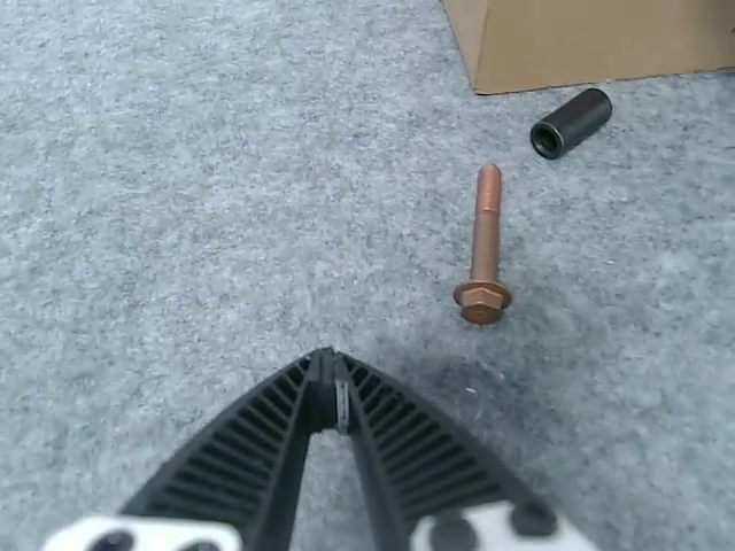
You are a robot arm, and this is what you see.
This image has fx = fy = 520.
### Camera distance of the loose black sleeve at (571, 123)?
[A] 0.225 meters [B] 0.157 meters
A

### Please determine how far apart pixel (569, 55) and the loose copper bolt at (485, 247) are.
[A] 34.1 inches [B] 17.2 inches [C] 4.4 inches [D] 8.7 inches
C

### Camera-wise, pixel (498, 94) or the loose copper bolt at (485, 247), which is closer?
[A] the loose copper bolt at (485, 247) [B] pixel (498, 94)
A

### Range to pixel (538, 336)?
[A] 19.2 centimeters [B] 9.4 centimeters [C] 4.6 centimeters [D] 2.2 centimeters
A

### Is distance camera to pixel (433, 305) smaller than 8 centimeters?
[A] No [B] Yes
A

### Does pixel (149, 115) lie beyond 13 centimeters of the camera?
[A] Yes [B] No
A

